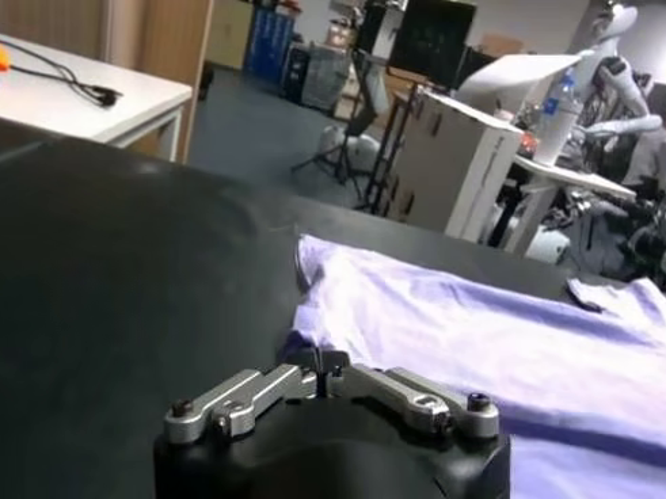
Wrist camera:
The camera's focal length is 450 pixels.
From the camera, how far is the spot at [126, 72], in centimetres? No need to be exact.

100 centimetres

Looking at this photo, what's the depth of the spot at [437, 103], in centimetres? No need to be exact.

161 centimetres

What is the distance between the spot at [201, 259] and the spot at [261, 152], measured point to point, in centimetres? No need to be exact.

335 centimetres

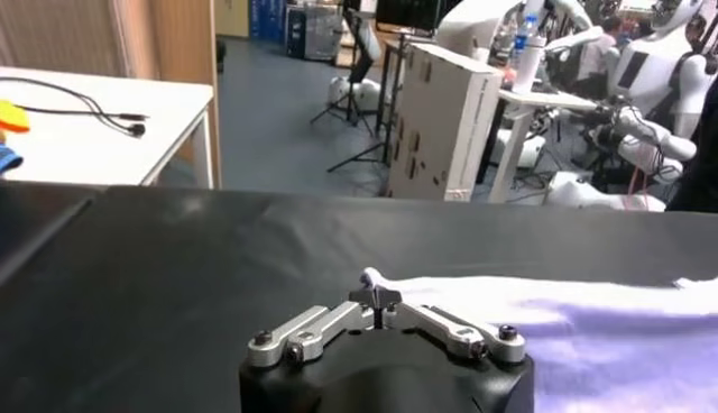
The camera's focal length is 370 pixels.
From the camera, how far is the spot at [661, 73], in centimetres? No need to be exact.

166 centimetres

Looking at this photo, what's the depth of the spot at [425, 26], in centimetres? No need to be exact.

193 centimetres

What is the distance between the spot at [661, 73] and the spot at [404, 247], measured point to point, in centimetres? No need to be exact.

192 centimetres

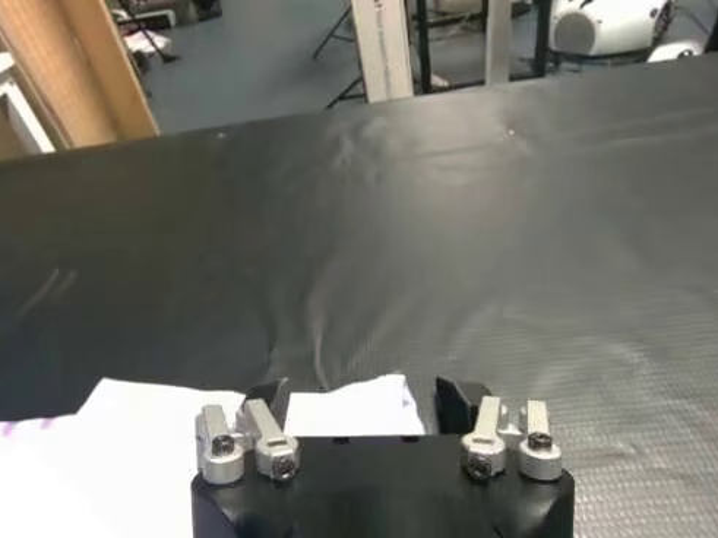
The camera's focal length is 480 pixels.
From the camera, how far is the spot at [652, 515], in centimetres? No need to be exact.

18 centimetres

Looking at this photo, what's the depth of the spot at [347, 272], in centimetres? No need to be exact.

31 centimetres

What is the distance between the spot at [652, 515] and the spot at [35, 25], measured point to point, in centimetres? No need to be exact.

235 centimetres

